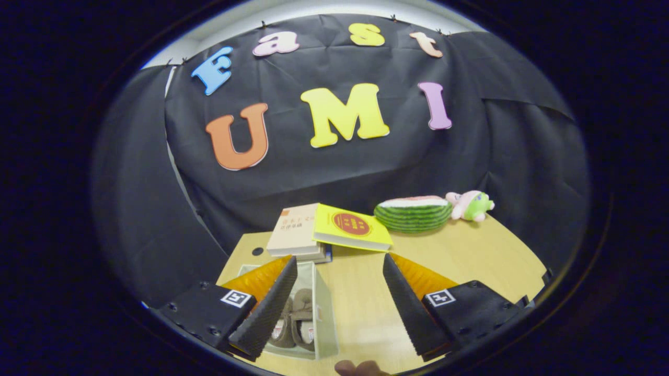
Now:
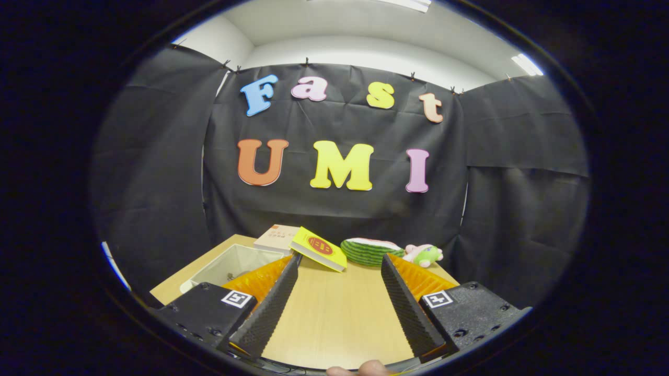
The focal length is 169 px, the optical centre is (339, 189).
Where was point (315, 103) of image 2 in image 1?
[288, 54]
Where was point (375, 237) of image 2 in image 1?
[411, 192]
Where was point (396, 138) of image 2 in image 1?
[400, 73]
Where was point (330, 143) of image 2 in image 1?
[322, 90]
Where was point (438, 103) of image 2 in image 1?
[431, 41]
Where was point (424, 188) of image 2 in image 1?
[448, 123]
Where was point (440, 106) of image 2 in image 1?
[434, 43]
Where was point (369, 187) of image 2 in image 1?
[386, 131]
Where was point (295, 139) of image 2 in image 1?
[274, 98]
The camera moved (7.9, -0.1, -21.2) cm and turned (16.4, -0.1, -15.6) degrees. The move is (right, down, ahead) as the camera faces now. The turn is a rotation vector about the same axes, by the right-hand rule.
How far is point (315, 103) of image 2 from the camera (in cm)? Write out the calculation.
In image 1: (288, 54)
Lens distortion: too large to triangulate
Estimated depth ≈ 87.2 cm
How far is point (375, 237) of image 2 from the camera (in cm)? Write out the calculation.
In image 1: (411, 192)
Lens distortion: too large to triangulate
Estimated depth ≈ 94.2 cm
